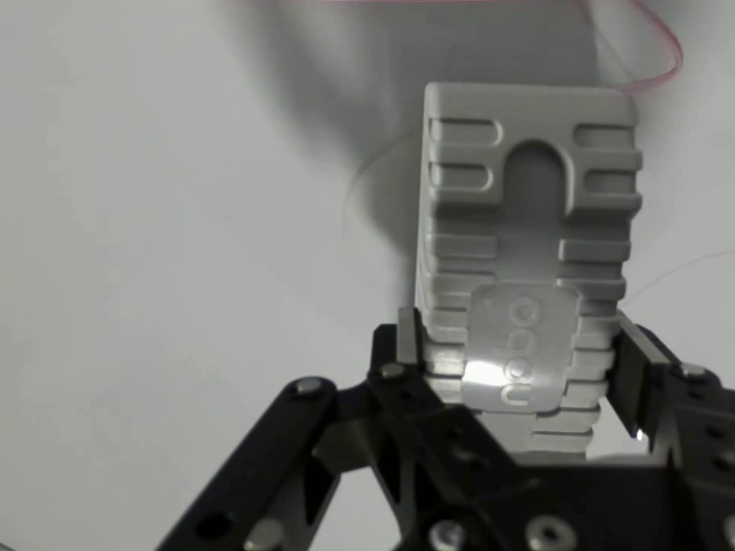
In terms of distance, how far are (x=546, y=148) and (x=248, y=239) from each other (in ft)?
0.410

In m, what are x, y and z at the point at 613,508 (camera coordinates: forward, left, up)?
(0.085, -0.039, -0.037)

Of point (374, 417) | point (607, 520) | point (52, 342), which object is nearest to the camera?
point (607, 520)

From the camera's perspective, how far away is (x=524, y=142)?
5.16 inches

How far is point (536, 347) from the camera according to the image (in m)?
0.148

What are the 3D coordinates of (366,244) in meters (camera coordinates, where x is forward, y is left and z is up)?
(0.214, 0.000, 0.012)

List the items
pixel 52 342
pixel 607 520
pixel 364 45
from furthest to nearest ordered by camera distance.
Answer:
1. pixel 52 342
2. pixel 364 45
3. pixel 607 520

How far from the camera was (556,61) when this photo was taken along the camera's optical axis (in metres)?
0.177

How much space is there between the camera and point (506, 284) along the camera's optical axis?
5.59 inches

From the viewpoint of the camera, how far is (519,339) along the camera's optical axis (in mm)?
147

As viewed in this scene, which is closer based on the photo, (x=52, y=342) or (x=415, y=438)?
(x=415, y=438)

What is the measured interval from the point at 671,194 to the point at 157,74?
0.182 metres

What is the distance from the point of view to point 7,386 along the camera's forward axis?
10.55 inches

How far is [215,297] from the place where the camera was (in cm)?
23.3

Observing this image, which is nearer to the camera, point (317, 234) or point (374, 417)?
point (374, 417)

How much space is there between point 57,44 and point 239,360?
0.434 feet

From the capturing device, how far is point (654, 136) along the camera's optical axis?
7.22 inches

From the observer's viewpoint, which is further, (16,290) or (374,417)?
(16,290)

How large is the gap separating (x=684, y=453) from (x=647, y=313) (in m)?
0.139

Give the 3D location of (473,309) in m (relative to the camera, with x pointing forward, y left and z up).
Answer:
(0.144, -0.028, -0.009)

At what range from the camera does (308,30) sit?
182 millimetres

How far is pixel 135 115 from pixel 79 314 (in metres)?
0.092

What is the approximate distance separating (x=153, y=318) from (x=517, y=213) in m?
0.166
